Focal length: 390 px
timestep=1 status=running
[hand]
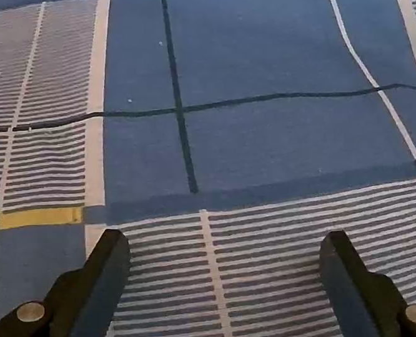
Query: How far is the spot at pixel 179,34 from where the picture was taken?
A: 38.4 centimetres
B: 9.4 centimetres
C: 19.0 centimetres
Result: C
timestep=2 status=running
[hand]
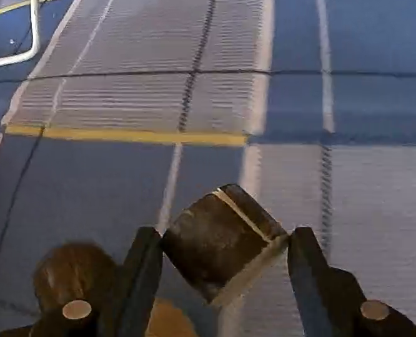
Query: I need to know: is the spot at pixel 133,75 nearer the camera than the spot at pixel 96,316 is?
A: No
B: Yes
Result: A
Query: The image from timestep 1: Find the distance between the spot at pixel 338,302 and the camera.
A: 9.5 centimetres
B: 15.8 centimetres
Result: A
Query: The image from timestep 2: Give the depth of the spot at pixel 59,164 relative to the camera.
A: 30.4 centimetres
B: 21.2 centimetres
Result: B
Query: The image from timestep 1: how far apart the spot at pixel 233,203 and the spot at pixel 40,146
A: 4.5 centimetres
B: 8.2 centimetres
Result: B
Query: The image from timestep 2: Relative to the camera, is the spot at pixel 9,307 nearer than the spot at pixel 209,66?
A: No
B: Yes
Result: B
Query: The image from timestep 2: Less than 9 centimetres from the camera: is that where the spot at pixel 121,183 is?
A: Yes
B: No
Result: B
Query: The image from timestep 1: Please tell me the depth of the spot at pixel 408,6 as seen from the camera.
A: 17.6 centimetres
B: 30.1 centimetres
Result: A
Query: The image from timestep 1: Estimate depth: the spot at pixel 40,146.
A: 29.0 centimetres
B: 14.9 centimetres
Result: B
